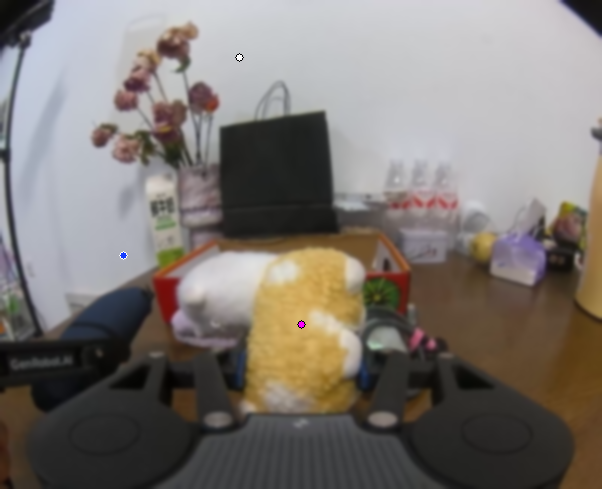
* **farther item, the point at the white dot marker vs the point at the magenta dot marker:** The point at the white dot marker.
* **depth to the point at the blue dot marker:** 84.0 cm.
